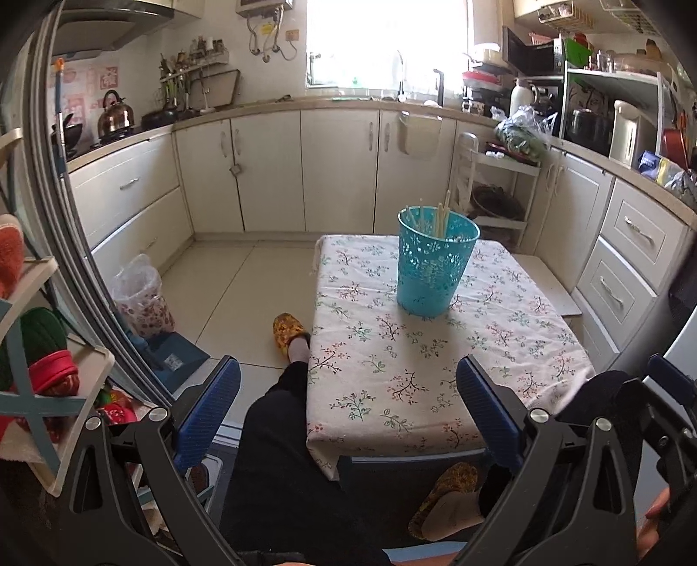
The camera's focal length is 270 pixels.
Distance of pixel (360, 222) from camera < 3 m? Yes.
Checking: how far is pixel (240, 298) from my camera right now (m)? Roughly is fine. That's 1.12 m.
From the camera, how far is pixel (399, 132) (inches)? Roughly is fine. Somewhere near 42 in.
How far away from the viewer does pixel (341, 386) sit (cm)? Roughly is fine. 34 cm from the camera.
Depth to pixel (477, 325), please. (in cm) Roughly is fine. 43 cm or so.
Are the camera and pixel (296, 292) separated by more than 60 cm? Yes.
